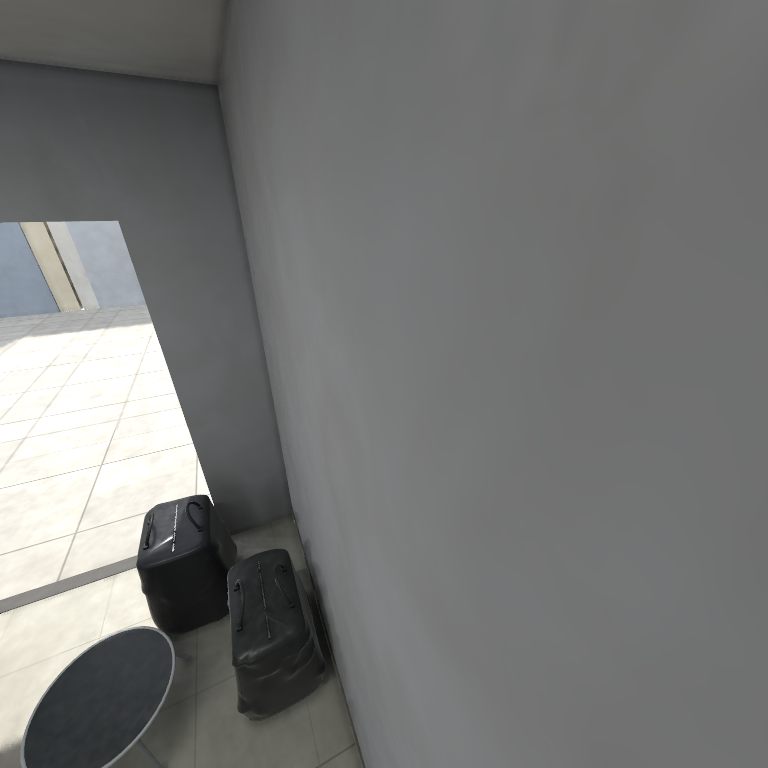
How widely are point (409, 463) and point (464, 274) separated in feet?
0.68

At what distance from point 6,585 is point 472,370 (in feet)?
11.18

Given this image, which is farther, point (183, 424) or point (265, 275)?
point (183, 424)

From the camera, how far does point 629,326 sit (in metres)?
0.13

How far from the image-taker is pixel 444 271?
23.2cm

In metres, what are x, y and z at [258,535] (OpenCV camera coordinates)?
(-0.929, 1.122, 2.498)

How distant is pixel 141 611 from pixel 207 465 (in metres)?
0.92

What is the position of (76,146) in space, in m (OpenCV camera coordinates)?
(-1.196, -0.924, 1.313)

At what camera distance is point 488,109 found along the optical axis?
6.73 inches

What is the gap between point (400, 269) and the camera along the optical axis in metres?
0.29

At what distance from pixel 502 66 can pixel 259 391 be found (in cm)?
210.3

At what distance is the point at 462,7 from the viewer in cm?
17.3

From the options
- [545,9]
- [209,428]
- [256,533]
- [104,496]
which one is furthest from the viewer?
[104,496]

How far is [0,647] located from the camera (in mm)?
1869

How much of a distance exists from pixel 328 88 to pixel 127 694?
88.98 inches

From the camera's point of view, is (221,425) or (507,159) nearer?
(507,159)

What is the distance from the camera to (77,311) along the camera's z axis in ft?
23.65

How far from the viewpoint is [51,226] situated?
654.8cm

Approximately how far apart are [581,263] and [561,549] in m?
0.15

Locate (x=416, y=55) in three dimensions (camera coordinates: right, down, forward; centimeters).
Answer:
(2.1, -20.8, 21.4)

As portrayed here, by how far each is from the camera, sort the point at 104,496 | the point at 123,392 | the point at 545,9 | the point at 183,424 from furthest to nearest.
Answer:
the point at 123,392 → the point at 183,424 → the point at 104,496 → the point at 545,9

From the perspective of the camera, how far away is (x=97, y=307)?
7406mm

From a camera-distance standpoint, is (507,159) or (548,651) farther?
(548,651)
